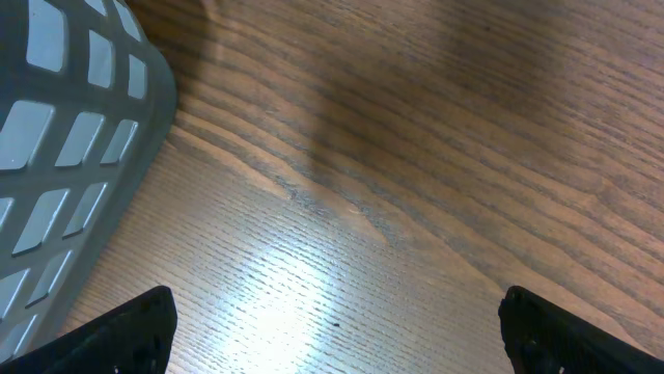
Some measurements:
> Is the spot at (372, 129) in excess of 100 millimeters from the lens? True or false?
True.
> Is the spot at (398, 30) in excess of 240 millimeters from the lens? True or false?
False.
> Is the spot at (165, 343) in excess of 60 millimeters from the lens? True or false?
True.
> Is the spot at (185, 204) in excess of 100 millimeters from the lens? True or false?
True.
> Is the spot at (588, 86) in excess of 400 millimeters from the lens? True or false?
False.
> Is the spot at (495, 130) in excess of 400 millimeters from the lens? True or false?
False.
